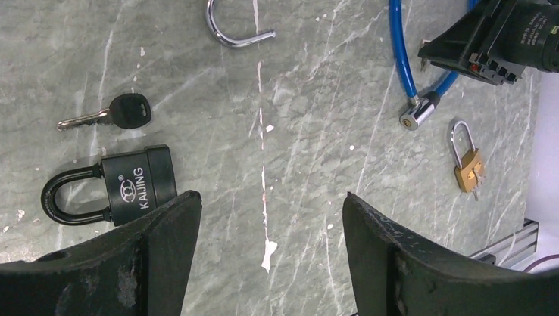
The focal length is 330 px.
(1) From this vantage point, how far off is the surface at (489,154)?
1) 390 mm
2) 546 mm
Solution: 2
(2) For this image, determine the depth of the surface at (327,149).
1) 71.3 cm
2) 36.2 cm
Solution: 2
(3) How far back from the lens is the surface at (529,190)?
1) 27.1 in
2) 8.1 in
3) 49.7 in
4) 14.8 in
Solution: 1
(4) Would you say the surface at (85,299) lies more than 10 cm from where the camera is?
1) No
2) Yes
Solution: 1
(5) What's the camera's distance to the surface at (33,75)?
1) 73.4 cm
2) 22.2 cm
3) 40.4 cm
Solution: 2
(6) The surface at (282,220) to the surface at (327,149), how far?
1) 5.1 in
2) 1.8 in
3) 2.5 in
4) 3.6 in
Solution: 4
